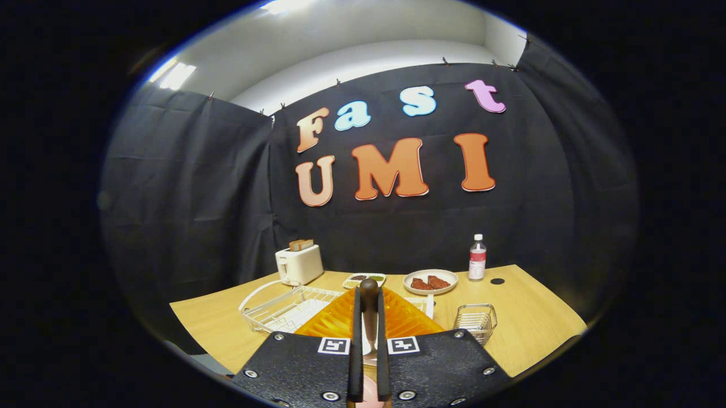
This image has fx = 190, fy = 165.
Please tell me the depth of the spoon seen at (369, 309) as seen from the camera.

Approximately 11.6 centimeters.

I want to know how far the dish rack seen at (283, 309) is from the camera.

Approximately 41.5 centimeters.

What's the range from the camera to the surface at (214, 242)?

Approximately 78.8 centimeters.

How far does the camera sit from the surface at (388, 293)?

Approximately 12.5 centimeters.

